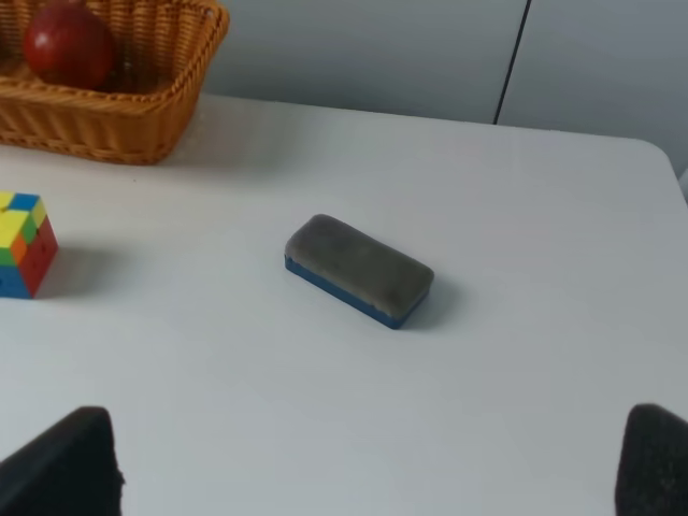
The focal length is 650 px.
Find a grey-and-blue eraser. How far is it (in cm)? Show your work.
Location: (357, 270)
Edge pixels: (295, 233), (420, 303)
Size in pixels = sqrt((420 - 295)^2 + (303 - 233)^2) = 143 px
Actual size ≈ 11.1 cm
Distance = focal length * actual size / size in pixels = 650 * 11.1 / 143 = 50.5 cm
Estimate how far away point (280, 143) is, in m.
0.62
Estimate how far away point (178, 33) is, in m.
0.66
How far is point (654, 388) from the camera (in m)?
0.47
